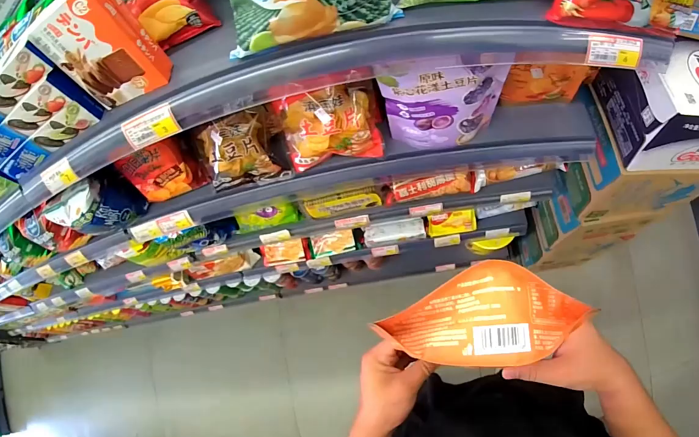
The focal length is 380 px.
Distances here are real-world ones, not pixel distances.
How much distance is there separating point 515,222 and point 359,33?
832 millimetres

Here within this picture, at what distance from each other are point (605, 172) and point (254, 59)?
1.971 feet

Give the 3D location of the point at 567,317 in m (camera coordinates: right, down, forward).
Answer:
(0.167, 0.072, 0.245)

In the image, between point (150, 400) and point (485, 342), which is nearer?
point (485, 342)

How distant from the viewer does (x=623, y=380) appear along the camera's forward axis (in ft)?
0.902

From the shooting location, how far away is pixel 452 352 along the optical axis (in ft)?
0.800

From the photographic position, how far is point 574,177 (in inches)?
27.55

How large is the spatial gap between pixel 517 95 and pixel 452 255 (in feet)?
2.746

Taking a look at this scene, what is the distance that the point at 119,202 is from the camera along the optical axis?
1.873 ft

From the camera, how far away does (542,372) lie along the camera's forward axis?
0.989ft

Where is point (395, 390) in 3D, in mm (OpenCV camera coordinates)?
(47, 187, 378)

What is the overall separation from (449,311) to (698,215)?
1.788 metres

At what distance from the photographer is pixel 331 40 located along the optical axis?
1.102ft

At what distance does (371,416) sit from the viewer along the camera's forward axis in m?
0.373

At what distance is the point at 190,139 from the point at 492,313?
525 millimetres

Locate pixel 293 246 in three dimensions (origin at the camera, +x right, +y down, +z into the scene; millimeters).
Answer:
(-160, 77, 1056)

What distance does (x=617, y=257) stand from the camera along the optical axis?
3.819 ft

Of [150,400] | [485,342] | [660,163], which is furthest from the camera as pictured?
[150,400]

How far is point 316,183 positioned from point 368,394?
46.1cm

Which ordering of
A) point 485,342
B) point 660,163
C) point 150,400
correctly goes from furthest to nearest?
1. point 150,400
2. point 660,163
3. point 485,342

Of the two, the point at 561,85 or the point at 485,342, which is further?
the point at 561,85

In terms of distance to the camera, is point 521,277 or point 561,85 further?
point 561,85

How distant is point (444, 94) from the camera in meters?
0.446
